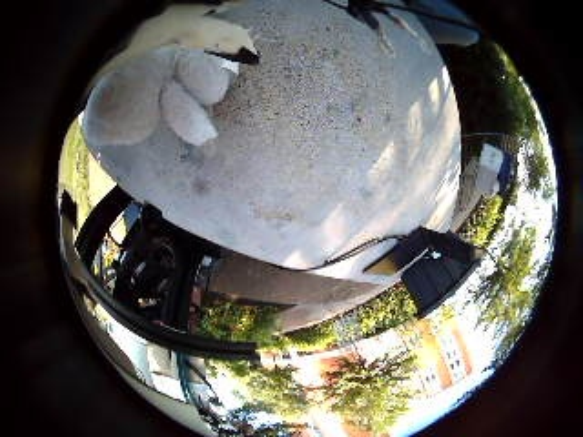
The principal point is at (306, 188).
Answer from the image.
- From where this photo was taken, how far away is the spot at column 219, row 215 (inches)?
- 7 in
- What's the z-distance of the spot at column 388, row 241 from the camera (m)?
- 0.36 m
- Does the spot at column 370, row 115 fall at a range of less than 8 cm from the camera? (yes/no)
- no
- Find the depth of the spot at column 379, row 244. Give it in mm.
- 353 mm
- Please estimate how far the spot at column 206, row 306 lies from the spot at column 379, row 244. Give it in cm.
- 190 cm
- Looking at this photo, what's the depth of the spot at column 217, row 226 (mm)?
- 197 mm
